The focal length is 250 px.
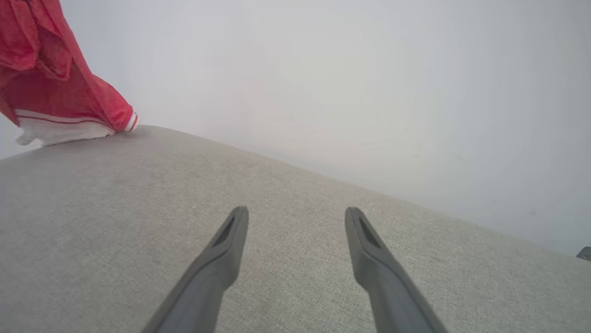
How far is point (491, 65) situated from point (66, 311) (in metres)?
0.577

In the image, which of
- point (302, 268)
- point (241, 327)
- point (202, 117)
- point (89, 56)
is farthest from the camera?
point (89, 56)

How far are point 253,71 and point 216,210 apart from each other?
0.421 metres

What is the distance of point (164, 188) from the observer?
0.979ft

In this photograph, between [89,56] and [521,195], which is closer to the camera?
[521,195]

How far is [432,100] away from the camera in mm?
438

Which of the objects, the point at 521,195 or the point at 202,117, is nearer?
the point at 521,195

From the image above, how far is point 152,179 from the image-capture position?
31.5 cm

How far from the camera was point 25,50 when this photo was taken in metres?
0.328

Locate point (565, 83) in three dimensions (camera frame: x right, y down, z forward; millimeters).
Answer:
(388, -121, 346)

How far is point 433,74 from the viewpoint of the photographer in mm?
424

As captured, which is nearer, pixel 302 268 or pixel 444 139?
pixel 302 268

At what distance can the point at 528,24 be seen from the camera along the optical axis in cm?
34.6

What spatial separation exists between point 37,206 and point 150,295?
0.208 m

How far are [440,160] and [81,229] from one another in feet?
1.773

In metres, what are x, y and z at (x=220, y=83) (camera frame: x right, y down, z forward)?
(-0.192, -0.211, 0.651)

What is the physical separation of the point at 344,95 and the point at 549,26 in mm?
311

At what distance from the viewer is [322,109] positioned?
1.777 ft

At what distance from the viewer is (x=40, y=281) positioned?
0.583ft

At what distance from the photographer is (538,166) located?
0.392m

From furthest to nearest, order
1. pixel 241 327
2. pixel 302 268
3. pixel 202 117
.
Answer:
1. pixel 202 117
2. pixel 302 268
3. pixel 241 327

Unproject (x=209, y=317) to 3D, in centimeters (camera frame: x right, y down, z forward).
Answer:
(-2.4, 4.2, 6.4)

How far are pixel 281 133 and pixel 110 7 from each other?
2.126 ft
